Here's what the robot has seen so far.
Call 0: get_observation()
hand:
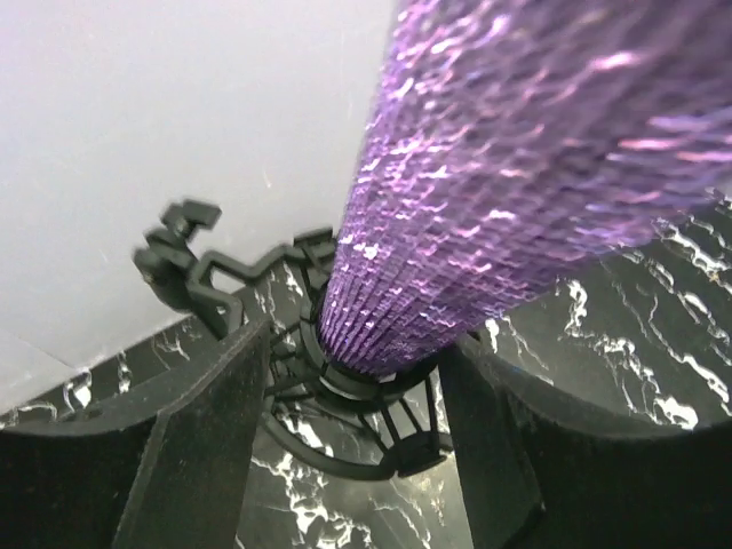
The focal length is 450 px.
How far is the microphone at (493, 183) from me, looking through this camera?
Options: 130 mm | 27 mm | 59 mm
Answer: 59 mm
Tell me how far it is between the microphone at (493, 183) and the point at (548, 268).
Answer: 18 mm
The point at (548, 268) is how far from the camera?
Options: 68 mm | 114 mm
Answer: 68 mm
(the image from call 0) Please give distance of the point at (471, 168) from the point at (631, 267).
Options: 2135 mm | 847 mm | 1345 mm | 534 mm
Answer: 534 mm
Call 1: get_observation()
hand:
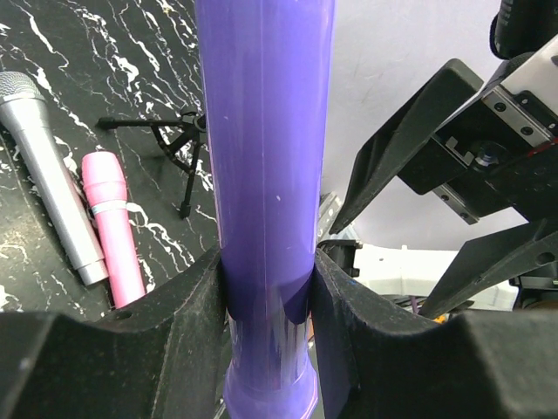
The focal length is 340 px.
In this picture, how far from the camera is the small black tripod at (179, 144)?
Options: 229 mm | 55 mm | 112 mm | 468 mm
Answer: 468 mm
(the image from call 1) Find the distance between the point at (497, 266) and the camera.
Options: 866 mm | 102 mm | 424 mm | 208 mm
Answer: 208 mm
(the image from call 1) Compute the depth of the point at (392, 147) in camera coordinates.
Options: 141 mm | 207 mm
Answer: 207 mm
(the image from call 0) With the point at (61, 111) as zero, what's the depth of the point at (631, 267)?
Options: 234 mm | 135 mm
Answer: 234 mm
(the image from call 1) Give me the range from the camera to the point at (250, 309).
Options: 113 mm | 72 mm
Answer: 113 mm
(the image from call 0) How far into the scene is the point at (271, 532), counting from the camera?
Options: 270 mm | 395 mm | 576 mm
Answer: 395 mm
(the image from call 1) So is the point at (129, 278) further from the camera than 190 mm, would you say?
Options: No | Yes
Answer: Yes
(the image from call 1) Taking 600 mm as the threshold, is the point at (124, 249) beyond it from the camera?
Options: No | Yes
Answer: No
